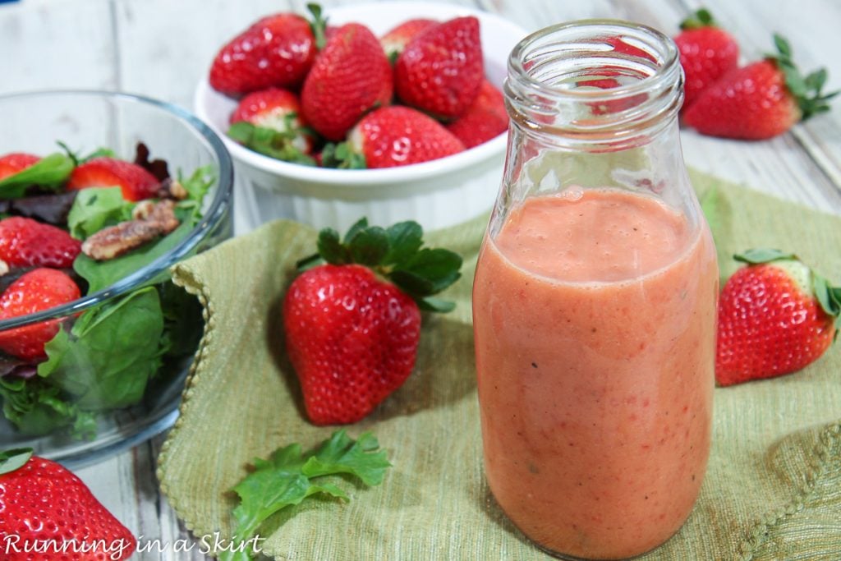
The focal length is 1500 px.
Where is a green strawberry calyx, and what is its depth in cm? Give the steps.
Location: (393, 258)
Opposite edges: (318, 236), (457, 278)
Size in pixels = √((457 − 318)² + (278 − 236)²) = 145 px
Actual size ≈ 4.2 cm
Depth = focal length × actual size ÷ size in pixels = 1500 × 4.2 ÷ 145 = 43.4 cm
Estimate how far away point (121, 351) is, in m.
0.423
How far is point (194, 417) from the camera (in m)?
0.425
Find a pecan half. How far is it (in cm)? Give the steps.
Location: (132, 232)
Opposite edges: (85, 254), (174, 211)
Size in pixels = √((174 − 85)² + (254 − 211)²) = 99 px
Actual size ≈ 3.0 cm
Depth = focal length × actual size ÷ size in pixels = 1500 × 3.0 ÷ 99 = 45.5 cm
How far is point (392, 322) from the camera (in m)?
0.434
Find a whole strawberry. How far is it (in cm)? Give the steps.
Location: (361, 316)
Opposite edges: (310, 419), (411, 222)
Size in pixels = √((411 − 310)² + (419 − 222)²) = 221 px
Actual size ≈ 6.4 cm
Depth = focal length × actual size ÷ size in pixels = 1500 × 6.4 ÷ 221 = 43.4 cm
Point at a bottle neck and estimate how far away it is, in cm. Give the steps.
Location: (594, 85)
Opposite edges: (504, 88), (681, 82)
Size in pixels = √((681 − 504)² + (88 − 82)²) = 177 px
Actual size ≈ 4.1 cm
Depth = focal length × actual size ÷ size in pixels = 1500 × 4.1 ÷ 177 = 34.7 cm
